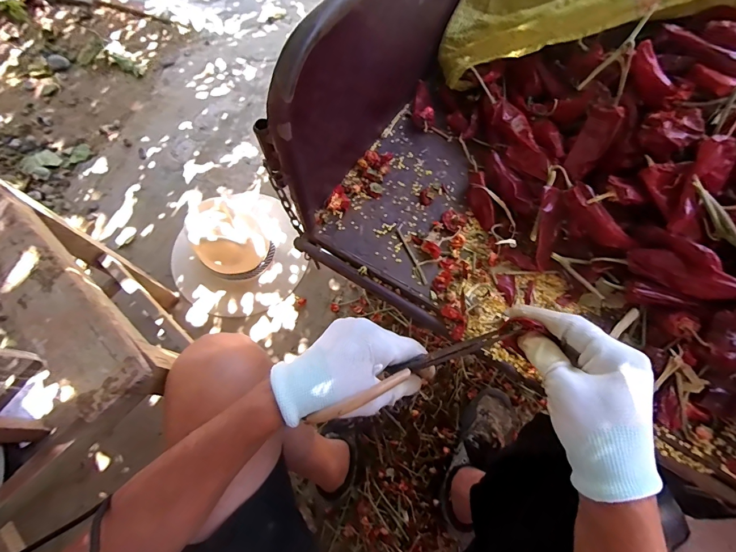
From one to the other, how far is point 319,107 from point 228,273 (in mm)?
546

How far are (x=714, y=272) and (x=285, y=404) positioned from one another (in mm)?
402

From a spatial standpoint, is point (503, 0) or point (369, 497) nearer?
point (503, 0)

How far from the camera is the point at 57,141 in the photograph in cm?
110.0

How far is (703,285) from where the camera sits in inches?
13.58

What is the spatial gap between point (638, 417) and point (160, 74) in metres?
1.548

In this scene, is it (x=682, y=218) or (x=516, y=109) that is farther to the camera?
(x=516, y=109)

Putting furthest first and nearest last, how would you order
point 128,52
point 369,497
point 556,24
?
point 128,52 → point 369,497 → point 556,24

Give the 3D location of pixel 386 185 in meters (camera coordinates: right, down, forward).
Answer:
(0.025, -0.123, 0.495)

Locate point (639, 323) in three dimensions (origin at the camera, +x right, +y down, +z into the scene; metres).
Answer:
(0.290, 0.051, 0.388)

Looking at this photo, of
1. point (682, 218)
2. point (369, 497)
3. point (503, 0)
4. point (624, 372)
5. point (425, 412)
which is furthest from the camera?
point (425, 412)

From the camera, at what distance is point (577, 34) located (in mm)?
427

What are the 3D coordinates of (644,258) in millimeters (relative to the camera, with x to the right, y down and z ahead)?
(282, -18, 370)

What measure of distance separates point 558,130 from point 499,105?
0.082m

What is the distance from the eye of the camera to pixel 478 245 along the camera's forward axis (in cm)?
44.7

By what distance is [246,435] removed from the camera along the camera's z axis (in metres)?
0.297

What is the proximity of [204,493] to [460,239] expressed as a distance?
368mm

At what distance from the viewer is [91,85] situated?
3.975ft

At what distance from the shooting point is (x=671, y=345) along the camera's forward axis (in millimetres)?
366

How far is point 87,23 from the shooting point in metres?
1.315

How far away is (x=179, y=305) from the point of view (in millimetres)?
856

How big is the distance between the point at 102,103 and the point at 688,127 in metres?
1.522

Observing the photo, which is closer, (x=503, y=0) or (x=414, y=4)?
(x=414, y=4)
